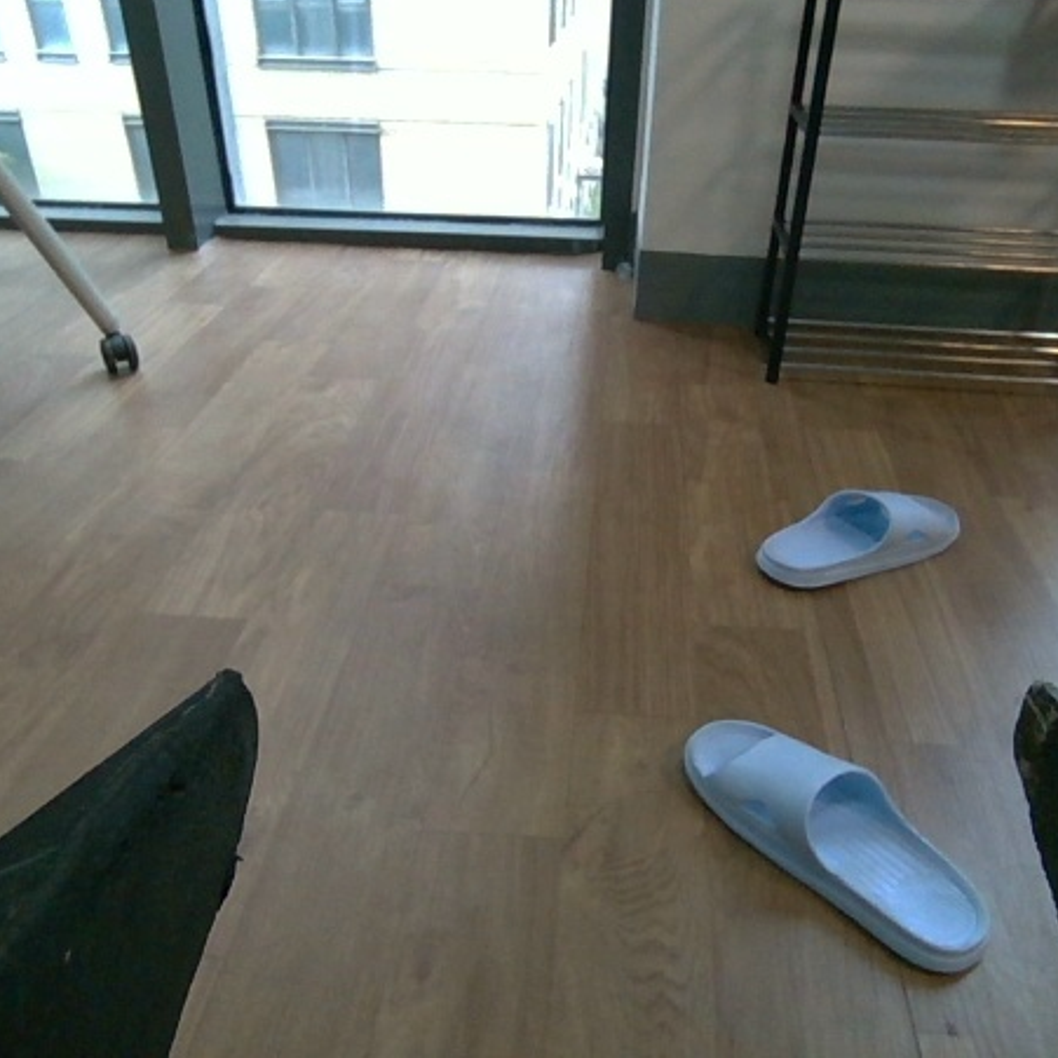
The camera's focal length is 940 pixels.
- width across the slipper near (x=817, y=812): 9.0cm
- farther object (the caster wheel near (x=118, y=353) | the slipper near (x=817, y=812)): the caster wheel
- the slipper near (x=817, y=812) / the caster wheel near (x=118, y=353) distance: 110.5cm
